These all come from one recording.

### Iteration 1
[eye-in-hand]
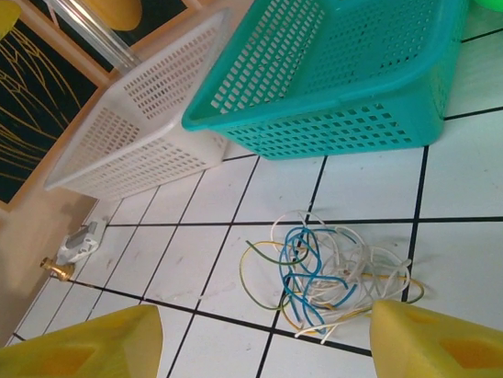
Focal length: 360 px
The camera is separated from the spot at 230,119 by 0.315 metres.
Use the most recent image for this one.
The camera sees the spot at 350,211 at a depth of 0.312 metres.
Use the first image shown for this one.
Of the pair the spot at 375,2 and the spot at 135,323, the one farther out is the spot at 375,2.

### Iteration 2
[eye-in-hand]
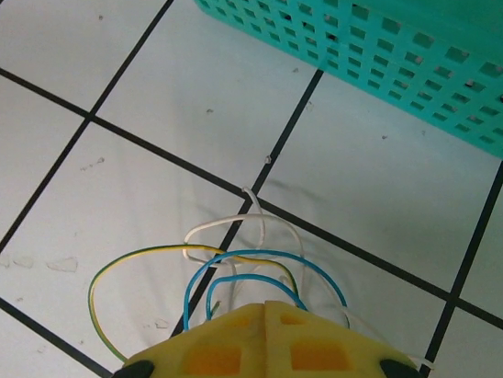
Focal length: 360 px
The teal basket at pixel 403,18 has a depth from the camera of 0.079 metres.
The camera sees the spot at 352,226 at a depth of 0.167 metres.
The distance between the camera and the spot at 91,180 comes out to 0.186 metres.

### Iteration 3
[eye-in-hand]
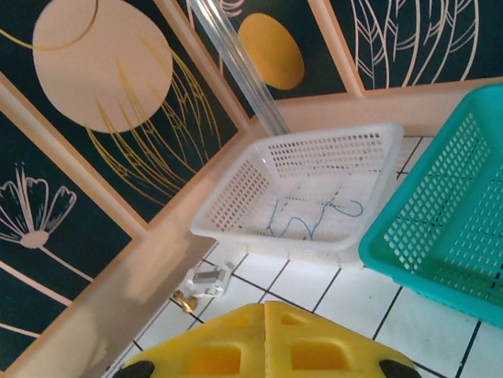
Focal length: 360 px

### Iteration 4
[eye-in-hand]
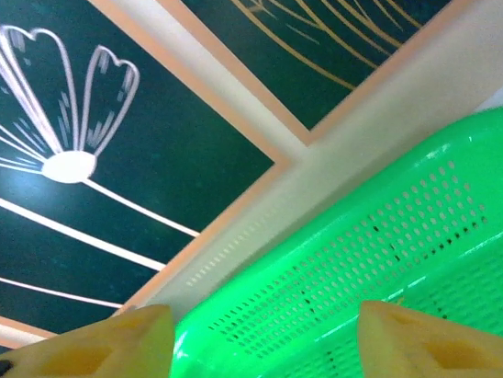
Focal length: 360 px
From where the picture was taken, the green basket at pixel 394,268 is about 0.290 metres away.
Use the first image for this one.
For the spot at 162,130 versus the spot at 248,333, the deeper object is the spot at 162,130.
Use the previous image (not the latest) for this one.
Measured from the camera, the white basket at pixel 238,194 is 0.761 metres away.
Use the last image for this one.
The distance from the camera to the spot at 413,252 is 0.283 metres.
